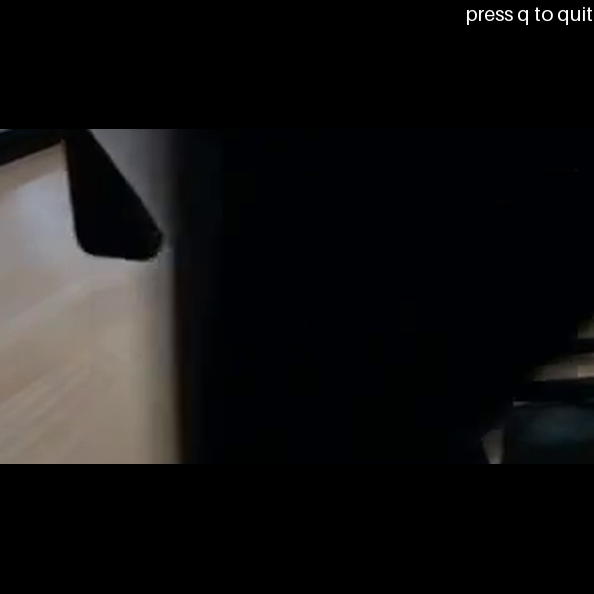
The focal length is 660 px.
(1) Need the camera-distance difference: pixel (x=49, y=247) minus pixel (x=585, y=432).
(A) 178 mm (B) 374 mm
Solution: (A) 178 mm
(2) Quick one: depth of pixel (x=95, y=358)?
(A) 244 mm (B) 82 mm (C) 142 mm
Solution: (A) 244 mm
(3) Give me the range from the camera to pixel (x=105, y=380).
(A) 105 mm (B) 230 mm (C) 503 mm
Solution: (B) 230 mm
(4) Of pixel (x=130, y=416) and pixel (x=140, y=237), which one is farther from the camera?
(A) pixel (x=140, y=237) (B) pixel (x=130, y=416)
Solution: (B) pixel (x=130, y=416)
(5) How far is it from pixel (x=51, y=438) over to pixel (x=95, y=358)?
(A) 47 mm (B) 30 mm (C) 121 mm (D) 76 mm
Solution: (A) 47 mm
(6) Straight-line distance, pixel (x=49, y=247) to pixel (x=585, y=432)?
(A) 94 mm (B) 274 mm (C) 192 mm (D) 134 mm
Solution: (B) 274 mm
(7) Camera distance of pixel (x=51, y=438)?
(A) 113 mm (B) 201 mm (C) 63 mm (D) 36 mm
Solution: (B) 201 mm
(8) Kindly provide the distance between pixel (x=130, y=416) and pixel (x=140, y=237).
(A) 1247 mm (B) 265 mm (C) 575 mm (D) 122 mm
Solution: (D) 122 mm
